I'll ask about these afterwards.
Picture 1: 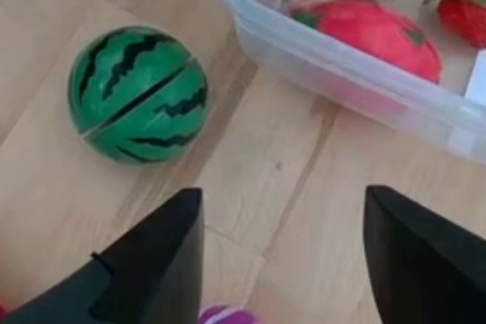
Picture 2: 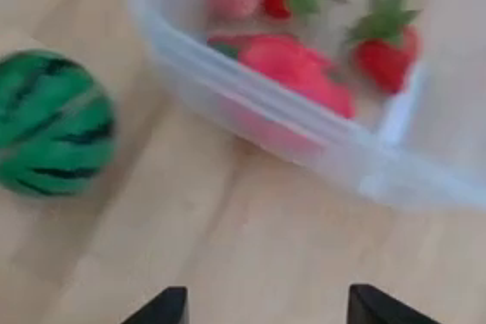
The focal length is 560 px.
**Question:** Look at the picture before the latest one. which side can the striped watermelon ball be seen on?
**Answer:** Left

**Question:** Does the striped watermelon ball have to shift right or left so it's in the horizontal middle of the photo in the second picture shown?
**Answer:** Right

